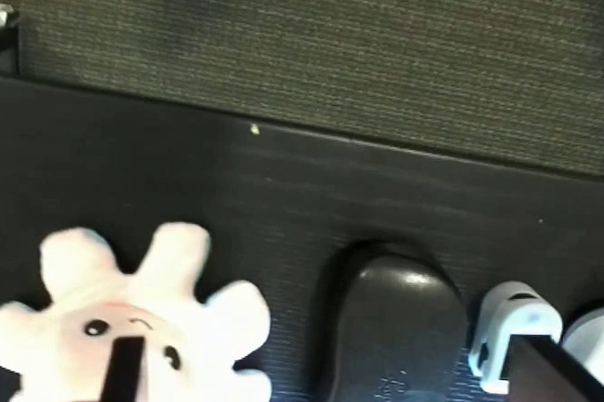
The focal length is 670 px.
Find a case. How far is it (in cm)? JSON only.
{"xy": [390, 366], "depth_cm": 39.5}
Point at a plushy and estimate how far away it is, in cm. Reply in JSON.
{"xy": [223, 353], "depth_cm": 39.7}
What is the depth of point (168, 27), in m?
1.019
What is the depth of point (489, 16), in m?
1.008
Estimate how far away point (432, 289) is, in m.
0.372
